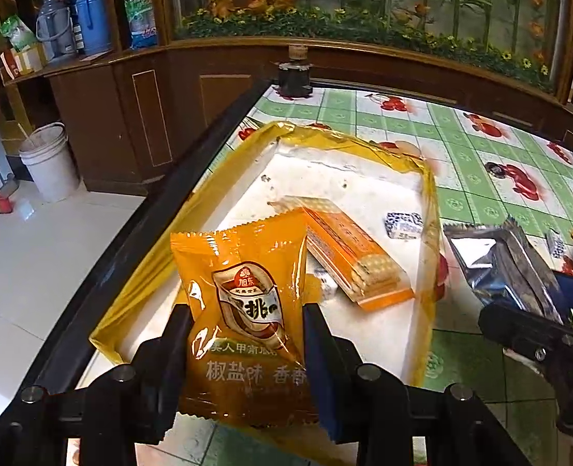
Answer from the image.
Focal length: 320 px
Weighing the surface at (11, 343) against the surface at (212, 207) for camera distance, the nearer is the surface at (212, 207).
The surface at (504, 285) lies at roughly 126 mm from the camera.
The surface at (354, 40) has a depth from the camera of 1061 mm.
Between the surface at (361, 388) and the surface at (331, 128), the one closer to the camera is the surface at (361, 388).
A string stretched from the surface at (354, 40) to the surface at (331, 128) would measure 883 mm.
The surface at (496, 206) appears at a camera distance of 328 mm.
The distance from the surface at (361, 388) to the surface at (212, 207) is 216 mm.
